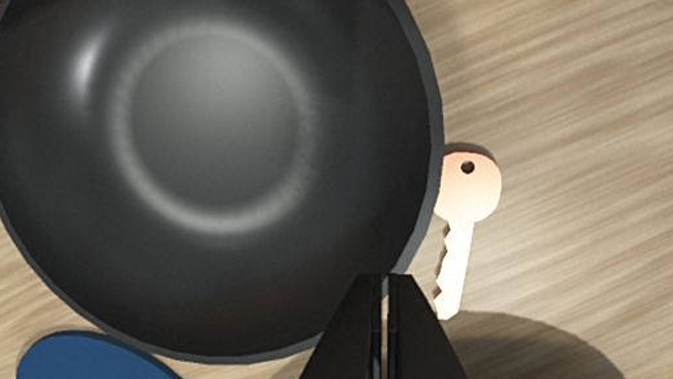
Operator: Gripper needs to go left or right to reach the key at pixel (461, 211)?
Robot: right
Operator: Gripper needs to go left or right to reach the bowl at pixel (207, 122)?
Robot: left
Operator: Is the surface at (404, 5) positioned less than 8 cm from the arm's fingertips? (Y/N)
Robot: Y
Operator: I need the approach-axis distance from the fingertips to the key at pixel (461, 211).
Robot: 5.5 cm
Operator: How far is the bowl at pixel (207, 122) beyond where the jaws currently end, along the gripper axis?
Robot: 5.6 cm
